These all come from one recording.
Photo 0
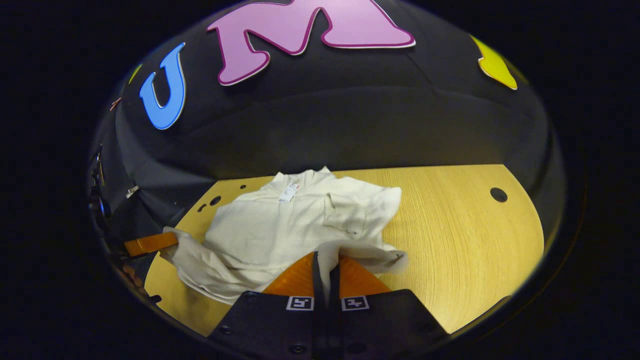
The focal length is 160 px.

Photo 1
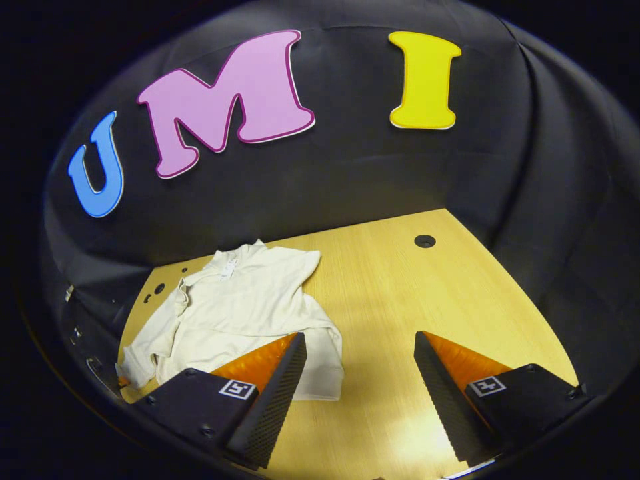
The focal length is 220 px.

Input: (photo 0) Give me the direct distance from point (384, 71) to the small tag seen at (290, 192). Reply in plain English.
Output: Best guess: 36 cm.
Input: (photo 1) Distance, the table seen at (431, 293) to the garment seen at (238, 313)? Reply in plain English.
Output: 40 cm
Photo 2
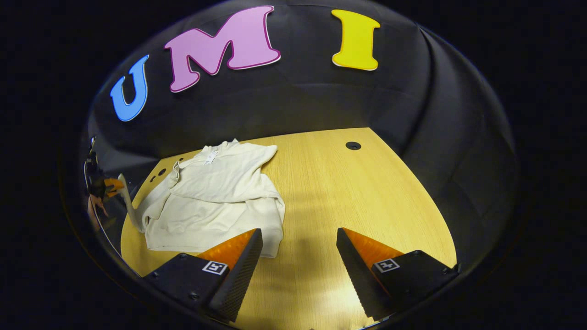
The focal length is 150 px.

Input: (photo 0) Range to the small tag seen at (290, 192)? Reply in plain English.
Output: About 39 cm from the camera.
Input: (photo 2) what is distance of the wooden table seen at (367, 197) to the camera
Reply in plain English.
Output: About 30 cm.
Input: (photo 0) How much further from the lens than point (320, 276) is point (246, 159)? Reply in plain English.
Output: Just about 35 cm.
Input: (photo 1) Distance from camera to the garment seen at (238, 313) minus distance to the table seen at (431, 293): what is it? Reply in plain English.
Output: That's about 7 cm.
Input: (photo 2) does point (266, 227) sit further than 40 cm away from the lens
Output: no
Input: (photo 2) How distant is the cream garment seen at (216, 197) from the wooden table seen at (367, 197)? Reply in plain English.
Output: Somewhere around 38 cm.
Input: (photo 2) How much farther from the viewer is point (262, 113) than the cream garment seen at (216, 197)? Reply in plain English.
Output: Point (262, 113) sits 13 cm further back.
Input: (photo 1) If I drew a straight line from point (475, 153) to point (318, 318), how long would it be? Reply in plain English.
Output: That's roughly 60 cm.
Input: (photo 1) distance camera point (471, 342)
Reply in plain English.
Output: Roughly 24 cm from the viewpoint.
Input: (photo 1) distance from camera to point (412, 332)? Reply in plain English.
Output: 29 cm from the camera.
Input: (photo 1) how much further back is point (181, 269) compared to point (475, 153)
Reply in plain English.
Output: Depth difference is 21 cm.
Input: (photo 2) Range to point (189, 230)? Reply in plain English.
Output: That's 26 cm.
